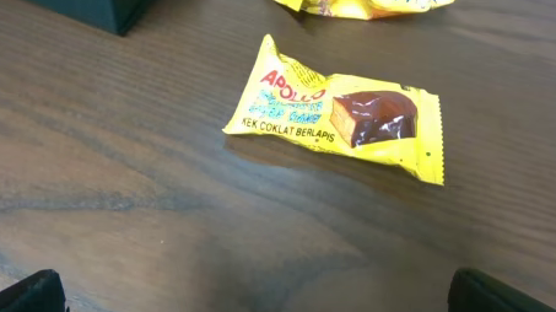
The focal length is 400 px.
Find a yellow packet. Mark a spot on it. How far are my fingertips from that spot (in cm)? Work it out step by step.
Where the fingertips would meet: pixel (249, 300), depth ≈ 9.5 cm
Yellow packet: pixel (361, 118), depth ≈ 19.5 cm
Forward = object depth − fingertip depth = 19.5 − 9.5 = 10.0 cm
Right of the fingertips ≈ 5.4 cm
Down from the fingertips ≈ -5.2 cm
Total distance = √(forward² + right² + down²) = √(10.0² + 5.4² + (-5.2)²) = 12.5 cm
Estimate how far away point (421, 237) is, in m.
0.197
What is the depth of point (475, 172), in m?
0.220
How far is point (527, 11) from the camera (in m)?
0.293
